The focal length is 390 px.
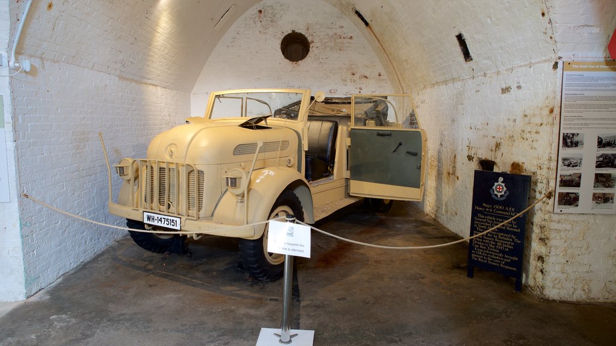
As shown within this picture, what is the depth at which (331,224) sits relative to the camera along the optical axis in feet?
19.6

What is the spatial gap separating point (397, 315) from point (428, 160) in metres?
4.18

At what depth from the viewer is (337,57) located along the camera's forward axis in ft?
26.6

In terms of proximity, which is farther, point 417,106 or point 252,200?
point 417,106

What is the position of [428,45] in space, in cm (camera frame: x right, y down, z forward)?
(179, -189, 574)

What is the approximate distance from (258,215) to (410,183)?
8.53 feet

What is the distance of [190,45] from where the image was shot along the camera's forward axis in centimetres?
678

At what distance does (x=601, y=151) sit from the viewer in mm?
3436

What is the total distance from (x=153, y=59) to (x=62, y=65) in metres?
1.91

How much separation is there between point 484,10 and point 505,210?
212cm

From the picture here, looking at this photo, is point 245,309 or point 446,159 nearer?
point 245,309

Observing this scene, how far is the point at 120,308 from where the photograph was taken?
3.27 m

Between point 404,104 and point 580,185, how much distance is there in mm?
4788

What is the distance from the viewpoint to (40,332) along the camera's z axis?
2.89 meters

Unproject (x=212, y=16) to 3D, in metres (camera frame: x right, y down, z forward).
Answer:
(-1.70, -2.78, 6.86)

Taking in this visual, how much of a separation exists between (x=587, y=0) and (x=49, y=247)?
530 cm

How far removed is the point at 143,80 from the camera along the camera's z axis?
5.65 meters

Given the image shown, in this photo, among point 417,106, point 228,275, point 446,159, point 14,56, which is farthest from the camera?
point 417,106

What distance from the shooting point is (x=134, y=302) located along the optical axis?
3383 mm

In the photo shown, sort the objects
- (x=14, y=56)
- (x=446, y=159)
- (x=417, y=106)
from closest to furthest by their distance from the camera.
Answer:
(x=14, y=56), (x=446, y=159), (x=417, y=106)

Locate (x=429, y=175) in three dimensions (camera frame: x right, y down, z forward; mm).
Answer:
(2148, 37, 6859)

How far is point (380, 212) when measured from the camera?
6809 millimetres

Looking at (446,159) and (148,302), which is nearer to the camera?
(148,302)
